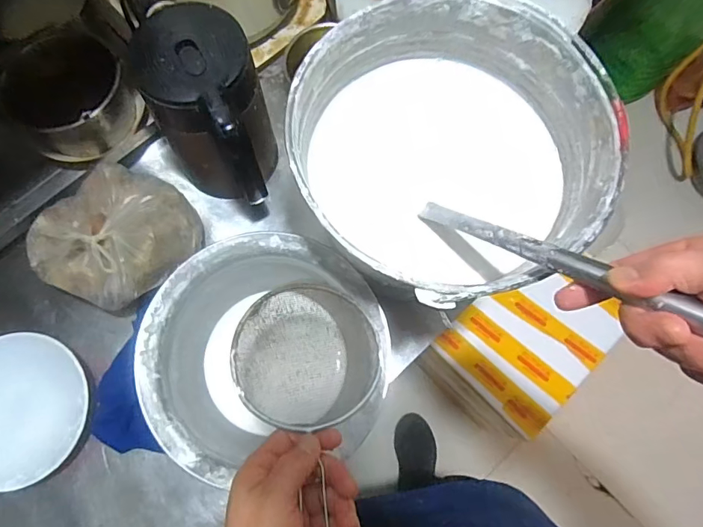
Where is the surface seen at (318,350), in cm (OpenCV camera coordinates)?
(-3.3, 8.4, 45.7)

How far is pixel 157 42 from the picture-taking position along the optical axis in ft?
1.633

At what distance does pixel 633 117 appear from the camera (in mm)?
1672

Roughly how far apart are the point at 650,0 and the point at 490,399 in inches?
44.85

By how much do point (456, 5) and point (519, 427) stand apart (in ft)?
2.962

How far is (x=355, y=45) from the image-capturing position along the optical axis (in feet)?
1.658

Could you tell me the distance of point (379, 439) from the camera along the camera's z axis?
4.386 feet

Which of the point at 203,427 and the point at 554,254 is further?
the point at 203,427

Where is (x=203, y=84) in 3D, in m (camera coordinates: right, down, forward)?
(-0.160, -0.192, 0.496)

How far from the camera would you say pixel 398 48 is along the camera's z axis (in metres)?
0.541

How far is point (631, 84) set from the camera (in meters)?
1.466

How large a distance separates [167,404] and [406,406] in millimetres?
945

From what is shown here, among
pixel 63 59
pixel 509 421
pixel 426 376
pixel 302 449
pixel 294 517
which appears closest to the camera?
pixel 294 517

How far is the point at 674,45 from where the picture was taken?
1.399 metres

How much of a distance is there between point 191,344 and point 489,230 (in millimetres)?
389

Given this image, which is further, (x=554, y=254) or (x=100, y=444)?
(x=100, y=444)

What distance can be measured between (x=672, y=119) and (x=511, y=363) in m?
1.118

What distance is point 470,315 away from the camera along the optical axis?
3.717ft

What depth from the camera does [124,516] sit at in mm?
585

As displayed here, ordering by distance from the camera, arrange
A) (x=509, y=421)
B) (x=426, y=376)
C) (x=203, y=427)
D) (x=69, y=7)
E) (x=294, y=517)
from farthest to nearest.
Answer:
(x=426, y=376) > (x=509, y=421) > (x=69, y=7) > (x=203, y=427) > (x=294, y=517)

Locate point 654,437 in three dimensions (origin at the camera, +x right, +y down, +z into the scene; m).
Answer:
(0.823, 0.477, 1.359)

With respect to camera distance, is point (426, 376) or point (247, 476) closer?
point (247, 476)

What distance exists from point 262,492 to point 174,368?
10.56 inches
